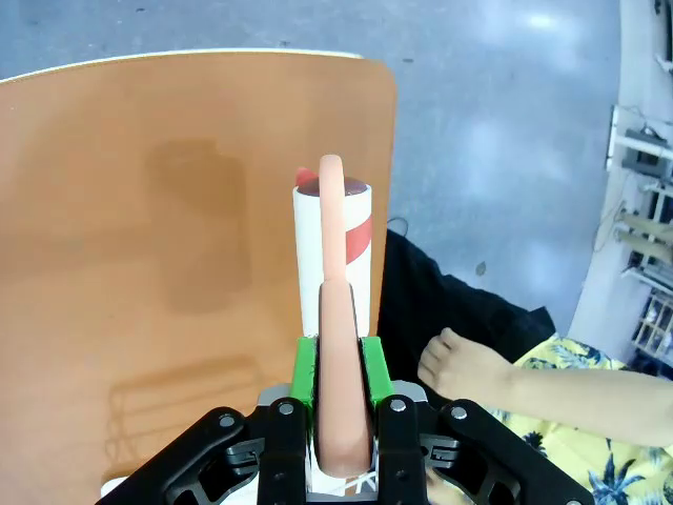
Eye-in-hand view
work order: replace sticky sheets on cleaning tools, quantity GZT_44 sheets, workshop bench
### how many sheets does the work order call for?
GZT_44 sheets

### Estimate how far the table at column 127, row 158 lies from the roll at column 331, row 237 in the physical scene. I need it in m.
0.173 m

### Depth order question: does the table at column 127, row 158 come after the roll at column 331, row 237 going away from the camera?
yes

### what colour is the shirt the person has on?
yellow with a leafy pattern

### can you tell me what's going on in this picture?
a gripper with green fingertips is holding a lint roller by its handle near the edge of a table, with a person sitting close by.

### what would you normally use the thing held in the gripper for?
picking up lint and hair

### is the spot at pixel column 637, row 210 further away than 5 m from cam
no

